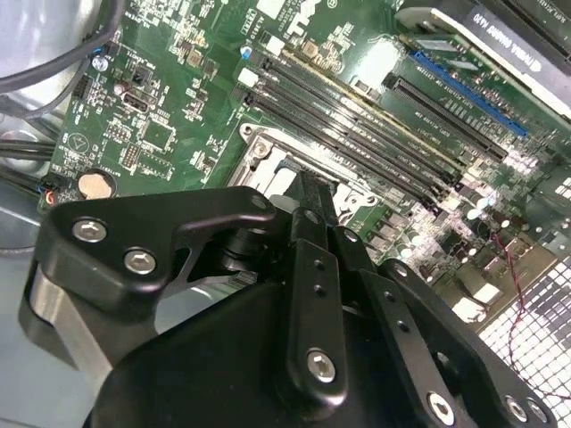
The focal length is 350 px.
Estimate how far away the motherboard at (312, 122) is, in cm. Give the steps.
Real span ≈ 30.7 cm
Edges: (82, 79), (557, 169)
Span in the image = sqrt((557 - 82)^2 + (169 - 79)^2) = 483 px
Distance from the camera = focal length * real span / span in the image = 350 * 30.7 / 483 = 22.2 cm
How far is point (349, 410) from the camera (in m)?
0.064
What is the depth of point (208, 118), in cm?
21.2
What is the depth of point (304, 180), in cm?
15.2
